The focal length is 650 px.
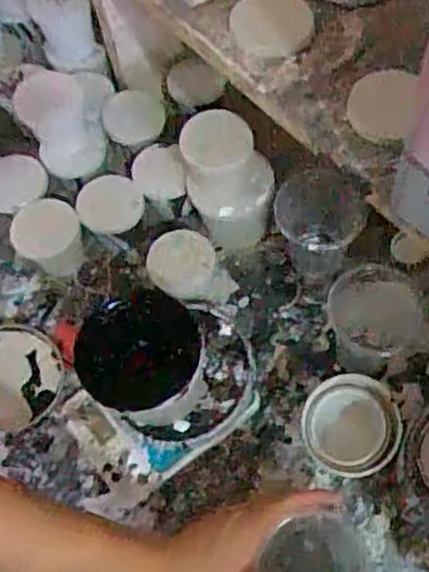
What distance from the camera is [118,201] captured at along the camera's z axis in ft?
2.342

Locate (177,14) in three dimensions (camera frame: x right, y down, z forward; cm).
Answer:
(-2.9, -22.7, 54.8)

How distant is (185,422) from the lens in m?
0.656

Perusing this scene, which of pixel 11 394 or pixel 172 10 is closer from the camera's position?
pixel 172 10

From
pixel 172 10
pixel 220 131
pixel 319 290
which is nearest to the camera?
pixel 172 10

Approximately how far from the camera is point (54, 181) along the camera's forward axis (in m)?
0.756

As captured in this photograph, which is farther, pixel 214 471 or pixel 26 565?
pixel 214 471

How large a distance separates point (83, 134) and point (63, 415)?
301 mm

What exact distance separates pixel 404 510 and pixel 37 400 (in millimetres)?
387

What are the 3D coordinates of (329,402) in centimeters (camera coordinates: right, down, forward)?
(11.0, 11.0, 61.1)

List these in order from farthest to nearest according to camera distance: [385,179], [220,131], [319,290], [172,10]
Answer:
[319,290] > [220,131] > [172,10] > [385,179]

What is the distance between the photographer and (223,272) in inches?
29.11

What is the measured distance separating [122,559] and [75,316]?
0.958 ft

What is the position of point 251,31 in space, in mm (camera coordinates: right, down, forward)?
(31, -206, 523)

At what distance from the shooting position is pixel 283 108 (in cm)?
49.7

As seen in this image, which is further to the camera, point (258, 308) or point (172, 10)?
point (258, 308)

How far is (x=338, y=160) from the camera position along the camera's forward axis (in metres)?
0.485

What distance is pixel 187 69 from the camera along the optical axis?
28.81 inches

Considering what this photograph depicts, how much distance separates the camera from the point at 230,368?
2.196ft

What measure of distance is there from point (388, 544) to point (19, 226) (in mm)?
490

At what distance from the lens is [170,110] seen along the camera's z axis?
0.781 m

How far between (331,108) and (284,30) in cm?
7.8

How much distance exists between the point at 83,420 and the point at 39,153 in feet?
0.963
